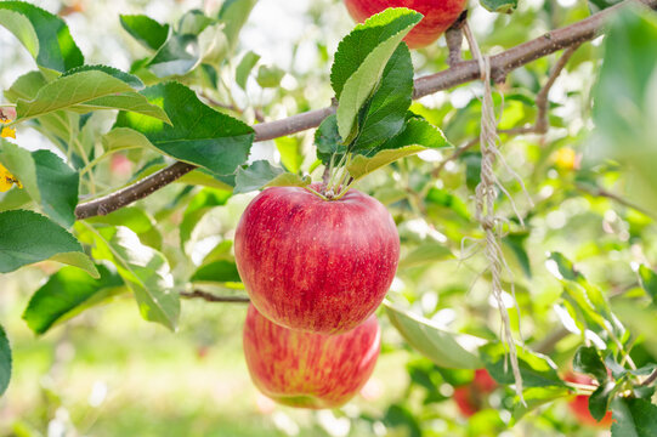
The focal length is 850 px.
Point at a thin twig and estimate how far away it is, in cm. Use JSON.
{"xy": [522, 130], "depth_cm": 56.1}
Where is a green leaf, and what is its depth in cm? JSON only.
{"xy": [192, 130], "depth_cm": 40.4}
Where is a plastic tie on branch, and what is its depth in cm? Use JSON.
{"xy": [488, 205], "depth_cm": 42.0}
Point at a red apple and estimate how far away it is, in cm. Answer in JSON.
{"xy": [316, 257], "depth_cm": 38.0}
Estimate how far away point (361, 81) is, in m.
0.359
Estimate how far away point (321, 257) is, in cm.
38.1
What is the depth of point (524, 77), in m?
0.669
